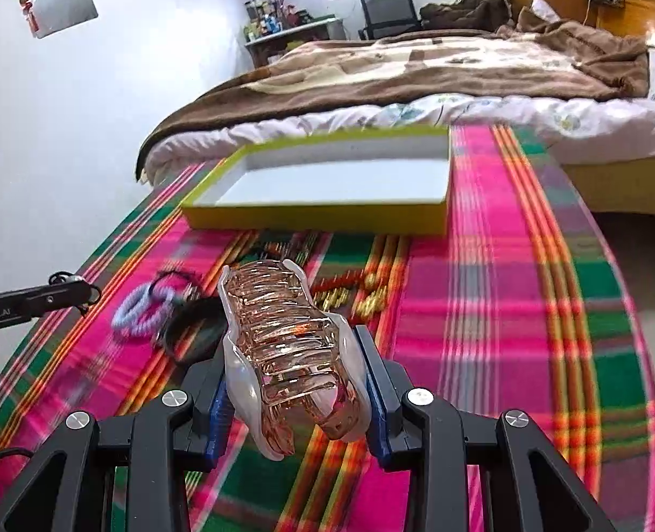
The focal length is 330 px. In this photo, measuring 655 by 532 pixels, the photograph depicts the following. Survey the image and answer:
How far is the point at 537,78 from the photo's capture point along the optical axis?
2.249 ft

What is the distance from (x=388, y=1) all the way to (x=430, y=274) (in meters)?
2.764

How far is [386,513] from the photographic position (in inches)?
4.69

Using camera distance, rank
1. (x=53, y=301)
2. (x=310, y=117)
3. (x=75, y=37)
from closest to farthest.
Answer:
(x=53, y=301), (x=310, y=117), (x=75, y=37)

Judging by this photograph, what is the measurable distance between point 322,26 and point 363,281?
103.76 inches

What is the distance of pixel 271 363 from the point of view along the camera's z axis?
8.8 centimetres

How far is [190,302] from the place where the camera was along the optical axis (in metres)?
0.235

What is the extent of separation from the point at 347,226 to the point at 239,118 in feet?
2.232

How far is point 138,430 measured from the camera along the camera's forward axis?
0.059m

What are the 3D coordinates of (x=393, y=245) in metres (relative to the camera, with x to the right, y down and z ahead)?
(0.052, -0.015, 0.255)

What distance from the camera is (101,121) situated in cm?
121.3

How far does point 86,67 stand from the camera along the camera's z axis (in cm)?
105.6

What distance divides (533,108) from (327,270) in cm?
60.6

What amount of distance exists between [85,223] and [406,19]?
2.624 m

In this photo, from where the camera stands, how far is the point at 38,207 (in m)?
0.963

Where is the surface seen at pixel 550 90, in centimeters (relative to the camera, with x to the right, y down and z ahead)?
(56.1, -41.2, 58.9)

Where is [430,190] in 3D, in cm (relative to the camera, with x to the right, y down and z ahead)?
(9.8, -6.9, 29.5)

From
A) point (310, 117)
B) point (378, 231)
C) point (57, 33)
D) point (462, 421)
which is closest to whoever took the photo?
point (462, 421)

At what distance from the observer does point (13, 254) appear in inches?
34.07

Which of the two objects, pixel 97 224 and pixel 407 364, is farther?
pixel 97 224

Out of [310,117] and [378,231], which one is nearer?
[378,231]

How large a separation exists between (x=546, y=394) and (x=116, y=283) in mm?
393

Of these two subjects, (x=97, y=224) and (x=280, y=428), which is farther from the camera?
(x=97, y=224)
